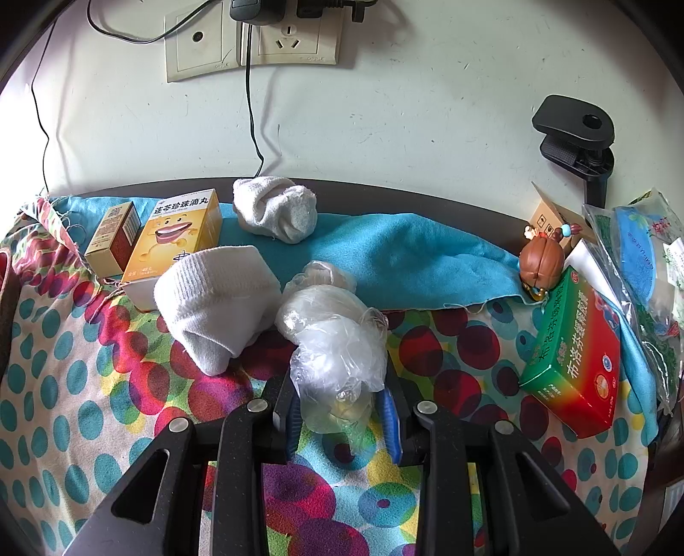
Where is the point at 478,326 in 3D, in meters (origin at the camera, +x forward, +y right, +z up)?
(0.146, 0.085, -0.022)

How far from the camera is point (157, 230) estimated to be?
139 millimetres

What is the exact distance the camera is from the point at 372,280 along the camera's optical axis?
0.493 ft

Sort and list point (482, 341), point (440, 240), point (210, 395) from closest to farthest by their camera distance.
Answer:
point (210, 395) < point (482, 341) < point (440, 240)

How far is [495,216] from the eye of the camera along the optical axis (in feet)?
0.802

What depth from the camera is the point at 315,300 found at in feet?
0.348

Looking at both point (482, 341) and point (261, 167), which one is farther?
point (261, 167)

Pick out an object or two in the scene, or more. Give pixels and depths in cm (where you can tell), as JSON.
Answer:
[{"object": "yellow medicine box", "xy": [180, 235], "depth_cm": 13.6}, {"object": "rolled white sock", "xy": [214, 300], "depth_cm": 9.3}, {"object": "dotted cloth", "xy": [64, 406]}, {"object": "green-red box", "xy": [577, 364]}, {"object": "brown figurine", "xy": [541, 261], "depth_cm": 14.9}, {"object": "small red-gold box", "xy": [116, 240]}]

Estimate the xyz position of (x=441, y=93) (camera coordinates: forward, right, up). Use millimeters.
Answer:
(172, 89, 175)

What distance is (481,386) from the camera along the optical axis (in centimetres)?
12.2

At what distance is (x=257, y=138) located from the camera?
0.219m

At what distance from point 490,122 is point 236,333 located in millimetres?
270

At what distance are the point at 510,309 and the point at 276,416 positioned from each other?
6.44 inches

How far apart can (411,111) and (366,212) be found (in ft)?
0.351

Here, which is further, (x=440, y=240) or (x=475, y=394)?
(x=440, y=240)

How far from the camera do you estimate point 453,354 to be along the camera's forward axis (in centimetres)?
13.4

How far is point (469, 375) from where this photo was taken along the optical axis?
0.126 meters

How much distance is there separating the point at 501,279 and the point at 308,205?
140 mm
